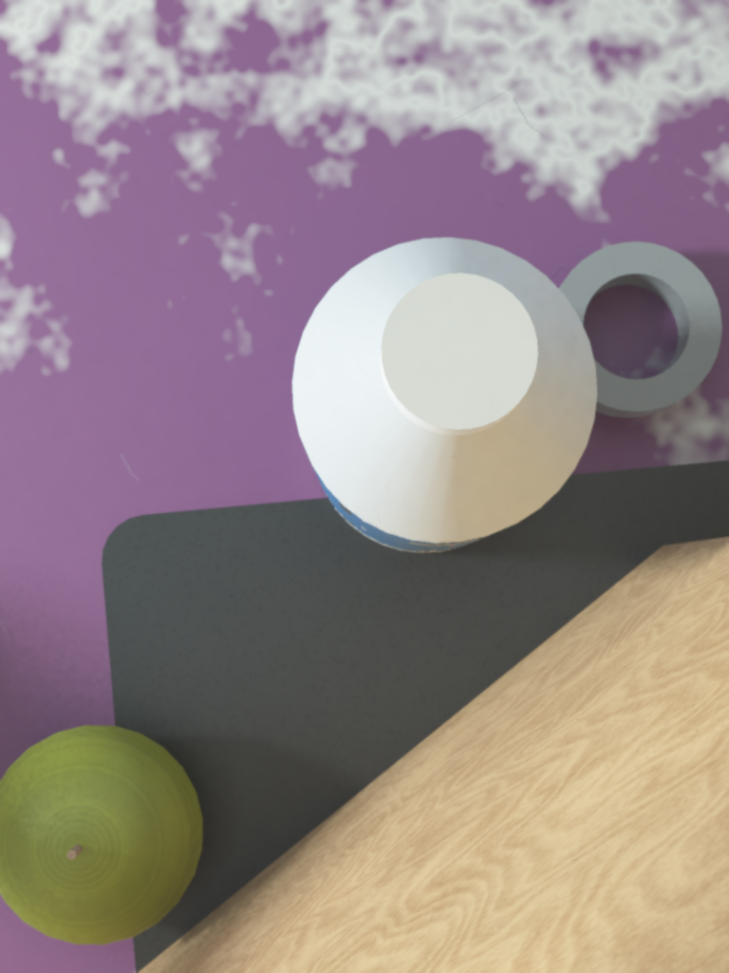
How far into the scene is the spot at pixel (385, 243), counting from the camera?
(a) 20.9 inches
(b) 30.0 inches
(a)
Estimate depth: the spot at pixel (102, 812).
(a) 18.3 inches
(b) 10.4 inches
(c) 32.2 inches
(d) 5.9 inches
(a)
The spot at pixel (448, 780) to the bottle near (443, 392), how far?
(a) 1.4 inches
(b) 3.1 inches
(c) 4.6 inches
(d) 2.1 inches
(c)
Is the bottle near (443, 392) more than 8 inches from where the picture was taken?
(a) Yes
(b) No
(a)
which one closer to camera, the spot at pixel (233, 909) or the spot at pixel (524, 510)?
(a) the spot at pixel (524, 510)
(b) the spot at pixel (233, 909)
(a)
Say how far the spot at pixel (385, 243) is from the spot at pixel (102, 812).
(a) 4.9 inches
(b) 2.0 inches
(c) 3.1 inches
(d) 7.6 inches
(d)
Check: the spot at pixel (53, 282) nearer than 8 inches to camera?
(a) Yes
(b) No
(b)
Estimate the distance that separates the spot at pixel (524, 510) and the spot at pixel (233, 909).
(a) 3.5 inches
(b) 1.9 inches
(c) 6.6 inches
(c)
